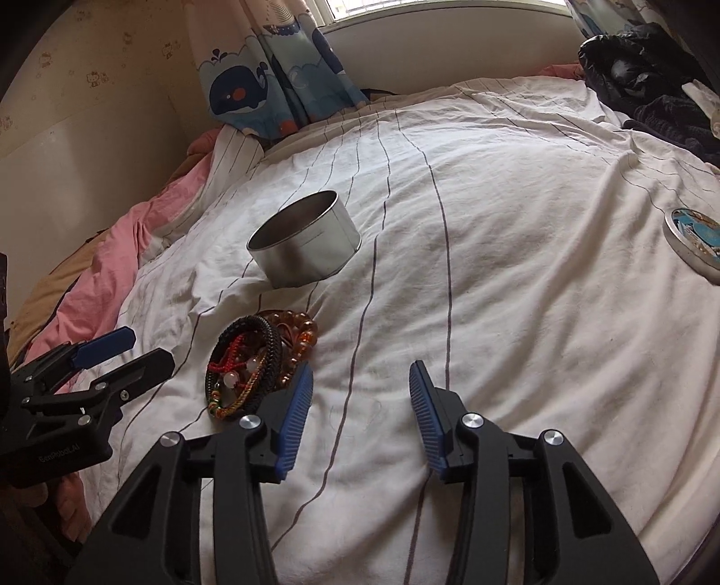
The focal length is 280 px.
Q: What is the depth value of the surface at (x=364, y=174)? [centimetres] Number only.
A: 37.2
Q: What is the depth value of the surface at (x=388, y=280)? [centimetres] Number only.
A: 18.5
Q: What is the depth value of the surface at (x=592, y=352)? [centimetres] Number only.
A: 9.5
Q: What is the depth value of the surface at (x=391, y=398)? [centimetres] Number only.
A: 13.2
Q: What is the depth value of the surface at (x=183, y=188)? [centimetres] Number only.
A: 55.4
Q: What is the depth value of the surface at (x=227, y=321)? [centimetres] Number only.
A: 22.1
